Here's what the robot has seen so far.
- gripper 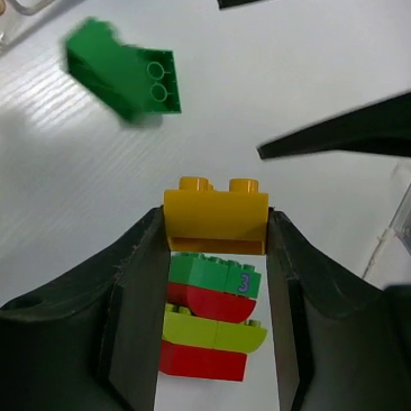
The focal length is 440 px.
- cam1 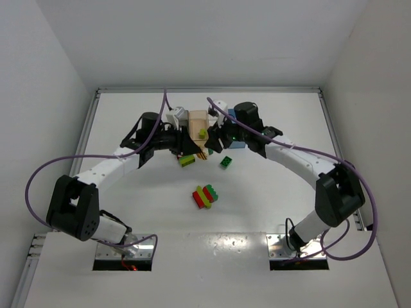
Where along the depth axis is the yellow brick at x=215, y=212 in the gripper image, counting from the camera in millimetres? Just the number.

134

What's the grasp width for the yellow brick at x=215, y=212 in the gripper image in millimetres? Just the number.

32

